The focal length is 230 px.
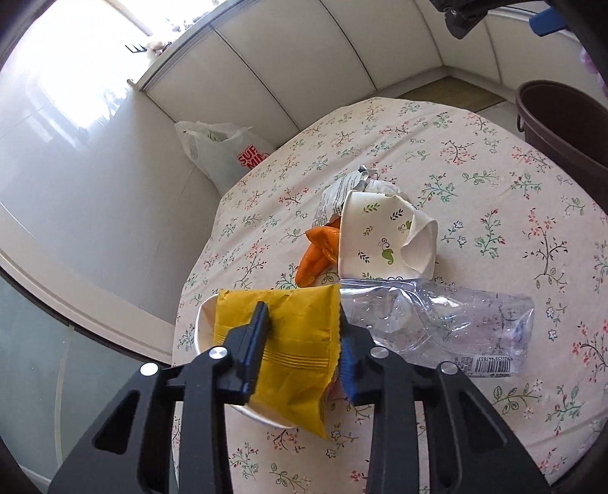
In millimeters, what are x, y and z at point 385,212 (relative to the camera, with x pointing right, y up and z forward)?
(71, 33, 184)

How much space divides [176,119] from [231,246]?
813 mm

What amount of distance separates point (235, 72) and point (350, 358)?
1.012 meters

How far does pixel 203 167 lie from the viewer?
2.640ft

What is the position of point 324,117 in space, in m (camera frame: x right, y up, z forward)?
(0.058, 0.309, 0.478)

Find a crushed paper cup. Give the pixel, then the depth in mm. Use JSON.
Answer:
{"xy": [380, 236], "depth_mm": 190}

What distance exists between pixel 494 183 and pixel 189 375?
29.2 cm

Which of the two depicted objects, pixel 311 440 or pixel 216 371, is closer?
pixel 216 371

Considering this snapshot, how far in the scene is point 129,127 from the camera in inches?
22.23

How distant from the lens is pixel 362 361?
73 mm

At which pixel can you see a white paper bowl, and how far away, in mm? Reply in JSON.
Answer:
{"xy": [207, 327], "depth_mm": 187}

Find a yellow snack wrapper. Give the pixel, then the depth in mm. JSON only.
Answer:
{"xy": [289, 342], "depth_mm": 102}

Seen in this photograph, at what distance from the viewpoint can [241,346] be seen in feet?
0.274

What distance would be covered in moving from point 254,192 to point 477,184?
39.0cm

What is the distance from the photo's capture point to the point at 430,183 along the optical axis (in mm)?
228

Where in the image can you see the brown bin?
[562, 118]

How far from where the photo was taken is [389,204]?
0.595ft

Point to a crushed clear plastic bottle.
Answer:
(437, 323)

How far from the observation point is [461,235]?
179 millimetres

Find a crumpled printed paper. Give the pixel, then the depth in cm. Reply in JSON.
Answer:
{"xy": [338, 194], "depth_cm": 24.8}

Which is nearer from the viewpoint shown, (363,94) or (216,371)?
(216,371)

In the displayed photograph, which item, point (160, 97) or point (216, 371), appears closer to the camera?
point (216, 371)

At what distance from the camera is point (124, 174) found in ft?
1.673
